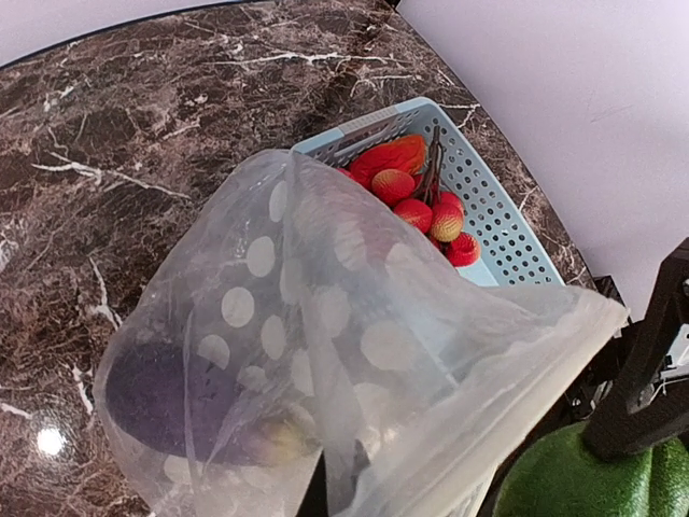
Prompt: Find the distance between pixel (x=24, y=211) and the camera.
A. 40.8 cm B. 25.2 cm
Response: B

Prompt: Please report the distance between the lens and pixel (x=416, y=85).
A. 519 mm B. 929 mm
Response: A

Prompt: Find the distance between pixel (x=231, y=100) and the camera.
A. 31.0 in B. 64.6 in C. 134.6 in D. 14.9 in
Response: D

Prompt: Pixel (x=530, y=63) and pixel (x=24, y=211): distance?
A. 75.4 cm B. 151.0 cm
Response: A

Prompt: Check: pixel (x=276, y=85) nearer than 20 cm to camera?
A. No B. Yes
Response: A

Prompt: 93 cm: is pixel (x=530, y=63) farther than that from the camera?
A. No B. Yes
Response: A

